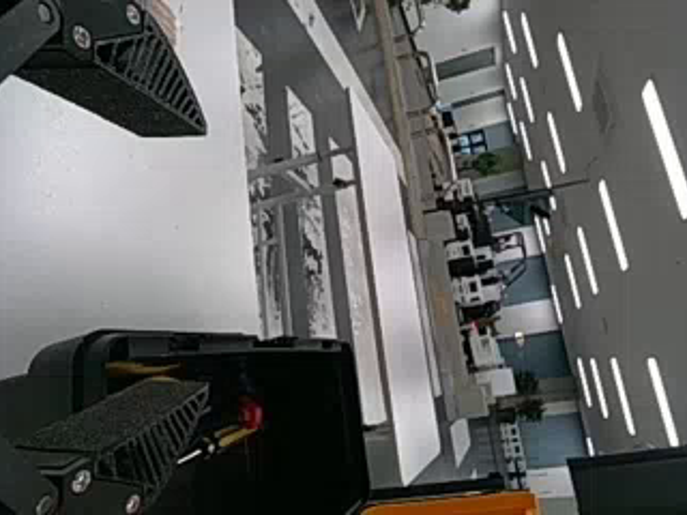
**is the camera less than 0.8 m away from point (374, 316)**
no

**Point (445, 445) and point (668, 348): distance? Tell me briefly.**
Straight-line distance, point (445, 445) to point (668, 348): 2.76 m.

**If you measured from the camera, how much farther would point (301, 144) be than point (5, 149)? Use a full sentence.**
From the viewpoint, point (301, 144) is farther than point (5, 149) by approximately 2.76 m.

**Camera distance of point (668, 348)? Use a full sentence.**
Relative to the camera, point (668, 348) sits at a depth of 4.75 m.

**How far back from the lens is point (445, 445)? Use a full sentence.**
From the lens, point (445, 445) is about 5.69 m away.

